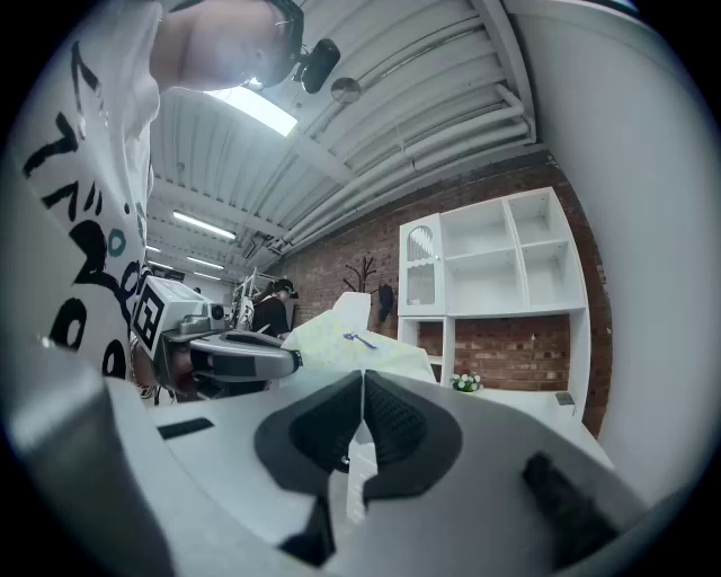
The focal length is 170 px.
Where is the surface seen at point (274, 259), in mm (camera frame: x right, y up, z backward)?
(-2166, 670, -3873)

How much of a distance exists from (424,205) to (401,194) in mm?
340

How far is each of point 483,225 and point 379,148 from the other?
4.373ft

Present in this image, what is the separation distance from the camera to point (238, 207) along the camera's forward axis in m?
2.576

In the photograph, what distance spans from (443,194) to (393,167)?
1.711ft

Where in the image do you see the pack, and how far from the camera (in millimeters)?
[349,338], 136 millimeters

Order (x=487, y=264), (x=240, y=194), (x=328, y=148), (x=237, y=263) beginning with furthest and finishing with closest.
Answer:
(x=237, y=263)
(x=240, y=194)
(x=328, y=148)
(x=487, y=264)

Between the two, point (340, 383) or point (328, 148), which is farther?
point (328, 148)

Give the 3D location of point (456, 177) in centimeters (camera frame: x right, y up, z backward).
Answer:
(88.1, 102.4, -130.5)

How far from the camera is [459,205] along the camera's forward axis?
4.100ft

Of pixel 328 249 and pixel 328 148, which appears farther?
pixel 328 249

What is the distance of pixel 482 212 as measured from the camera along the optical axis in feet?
2.918

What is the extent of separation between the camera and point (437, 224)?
1.000 metres

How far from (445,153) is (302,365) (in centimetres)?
167.0

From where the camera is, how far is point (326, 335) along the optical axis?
142 mm

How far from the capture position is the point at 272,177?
1949 millimetres

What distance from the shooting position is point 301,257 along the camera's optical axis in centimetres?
307.9

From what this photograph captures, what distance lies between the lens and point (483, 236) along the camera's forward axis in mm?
1002
